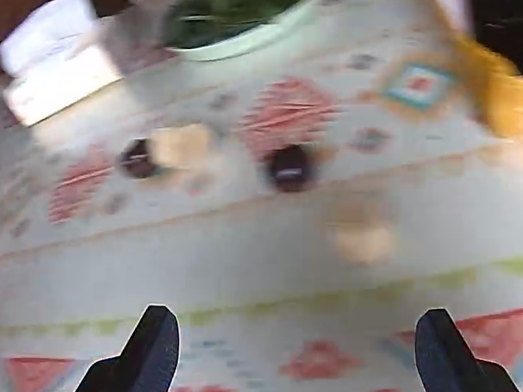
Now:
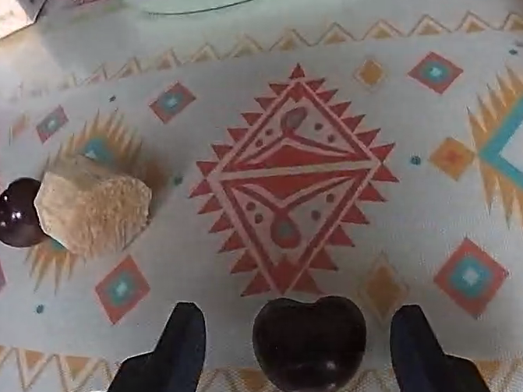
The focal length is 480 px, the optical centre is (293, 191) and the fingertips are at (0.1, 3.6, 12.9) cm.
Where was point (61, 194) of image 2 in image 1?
[167, 134]
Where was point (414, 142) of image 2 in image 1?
[346, 94]
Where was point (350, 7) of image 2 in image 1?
[320, 40]
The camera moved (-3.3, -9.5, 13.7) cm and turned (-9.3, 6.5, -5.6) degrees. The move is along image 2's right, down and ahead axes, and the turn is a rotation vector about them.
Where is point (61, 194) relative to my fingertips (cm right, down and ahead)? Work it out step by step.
Same point in image 1: (167, 134)
Lens distortion: significant, but it mostly cancels in the depth
With the camera's turn undone = (167, 134) rotated by (9.3, -6.5, 5.6) degrees = (112, 33)
Shift in y = 33 - 194 = -161 px
Pixels from centre = 33 - 191 = -158 px
Depth = (focal length * move down - pixels from centre * move ahead) / shift = (480 * (-9.5) - (-158) * 13.7) / (-161) = (-4560 - (-2164.6)) / (-161) = -2395.4 / (-161) = 14.9 cm
Right of the camera: about -7.9 cm
Down from the camera: about 0.1 cm
From the fingertips = (right, down, depth) - fingertips = (-7.9, 0.1, 14.9) - (0.1, 3.6, 12.9) = (-8.0, -3.5, 2.0) cm
Between the fingers? no
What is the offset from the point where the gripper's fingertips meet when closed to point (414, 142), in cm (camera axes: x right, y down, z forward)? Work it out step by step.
Same point in image 1: (346, 94)
Lens distortion: small
With the camera's turn undone = (346, 94) rotated by (9.3, -6.5, 5.6) degrees = (306, 14)
Shift in y = 14 - 142 = -128 px
Pixels from centre = 14 - 191 = -177 px
Depth = (focal length * move down - pixels from centre * move ahead) / shift = (480 * (-9.5) - (-177) * 13.7) / (-128) = (-4560 - (-2424.9)) / (-128) = -2135.1 / (-128) = 16.7 cm
Right of the camera = (x - centre x) * depth / focal length = (414 - 293) * 16.7 / 480 = 4.2 cm
Down from the camera = (y - centre y) * depth / focal length = (142 - 191) * 16.7 / 480 = -1.7 cm
From the fingertips = (right, down, depth) - fingertips = (4.2, -1.7, 16.7) - (0.1, 3.6, 12.9) = (4.1, -5.3, 3.8) cm
Between the fingers? no
